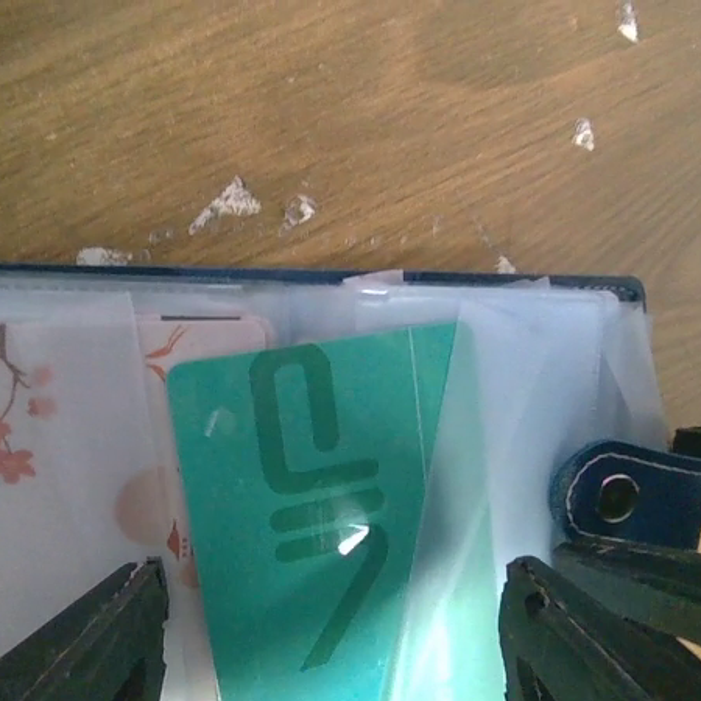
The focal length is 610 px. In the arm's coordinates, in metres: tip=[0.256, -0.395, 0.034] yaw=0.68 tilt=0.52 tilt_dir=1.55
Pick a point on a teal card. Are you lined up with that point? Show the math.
Teal card: at (306, 443)
Where the gripper would land: (313, 580)
Offset right in the image ≈ -0.002 m
Offset up in the image ≈ 0.023 m
Image right, in the arm's axes = (cos(yaw), sin(yaw)) = (cos(0.68), sin(0.68)) = (0.778, 0.629)
Image up, in the arm's axes = (-sin(yaw), cos(yaw)) = (-0.629, 0.778)
Move = offset right × image right + offset up × image up = -0.002 × (0.778, 0.629) + 0.023 × (-0.629, 0.778) = (-0.016, 0.017) m
New position = tip + move = (0.256, -0.395) + (-0.016, 0.017) = (0.240, -0.378) m
Length of the move = √((-0.016)² + 0.017²) = 0.023 m
Lined up (within 0.02 m)? 0.023 ≥ 0.02, so no
